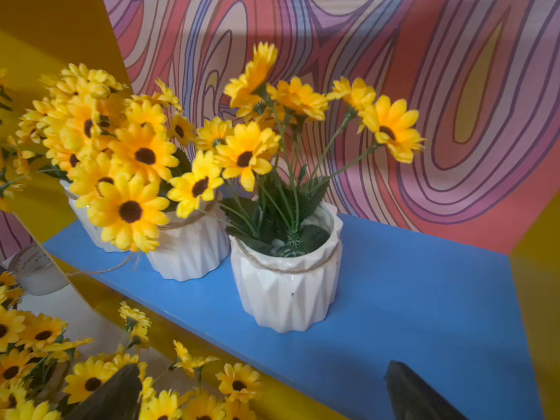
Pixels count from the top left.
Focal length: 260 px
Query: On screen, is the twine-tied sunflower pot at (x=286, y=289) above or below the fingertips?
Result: above
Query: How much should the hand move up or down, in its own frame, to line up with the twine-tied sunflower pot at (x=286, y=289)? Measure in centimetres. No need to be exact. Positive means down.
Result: 3
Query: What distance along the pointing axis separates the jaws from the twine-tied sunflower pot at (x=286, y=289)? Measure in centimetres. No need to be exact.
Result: 9
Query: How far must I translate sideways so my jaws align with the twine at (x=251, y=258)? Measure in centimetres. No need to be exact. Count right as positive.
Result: -1
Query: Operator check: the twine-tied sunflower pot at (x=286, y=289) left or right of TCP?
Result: right
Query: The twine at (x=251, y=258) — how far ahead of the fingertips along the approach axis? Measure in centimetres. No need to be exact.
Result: 9
